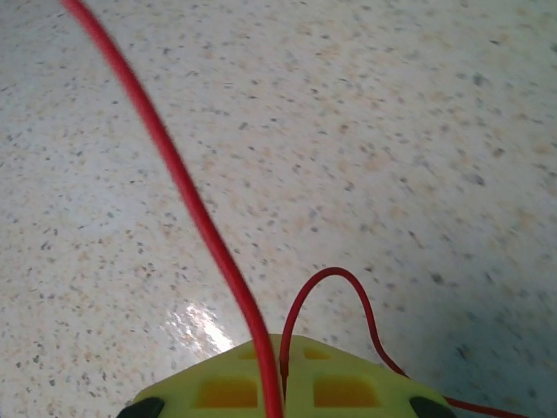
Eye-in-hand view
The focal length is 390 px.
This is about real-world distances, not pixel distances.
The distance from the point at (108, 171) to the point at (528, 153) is 18.9 cm.
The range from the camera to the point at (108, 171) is 20.5 cm.
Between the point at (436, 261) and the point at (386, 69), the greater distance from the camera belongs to the point at (386, 69).
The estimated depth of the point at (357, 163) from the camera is 15.3 cm.
